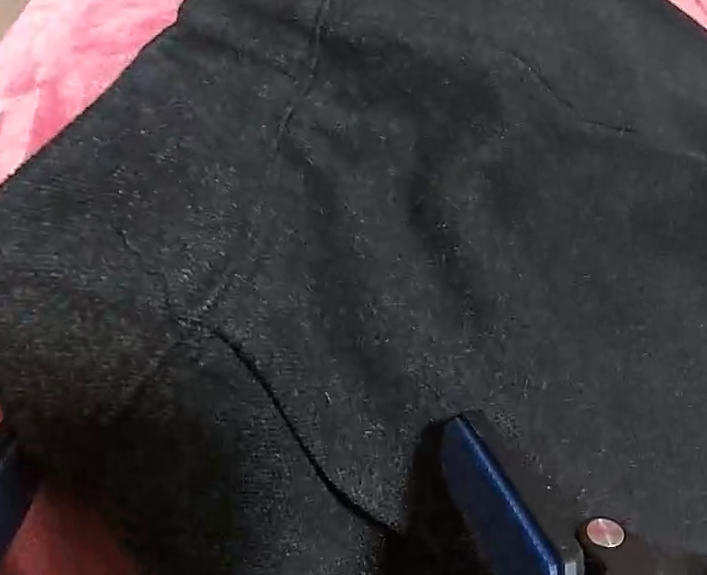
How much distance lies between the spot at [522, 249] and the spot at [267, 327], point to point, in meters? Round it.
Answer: Roughly 0.08 m
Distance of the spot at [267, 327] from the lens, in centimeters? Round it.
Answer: Roughly 13 cm
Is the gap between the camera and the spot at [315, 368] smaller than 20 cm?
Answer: Yes
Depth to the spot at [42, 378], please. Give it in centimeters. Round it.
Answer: Roughly 11 cm
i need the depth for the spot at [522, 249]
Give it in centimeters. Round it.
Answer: Roughly 17 cm
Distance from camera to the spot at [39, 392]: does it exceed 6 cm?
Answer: Yes
